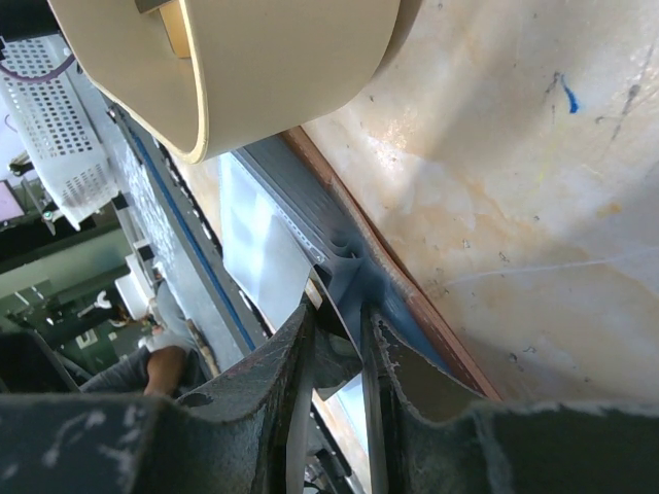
(1) checking depth order, pixel <496, 175> or pixel <68, 408> nearer the camera?
Solution: pixel <68, 408>
(2) How far off is pixel <234, 211> from whoever took this picture?
Solution: about 165 mm
(3) Find the real distance, not the image one, between pixel <336, 327> and the oval tan tray at pixel <274, 73>.
Solution: about 81 mm
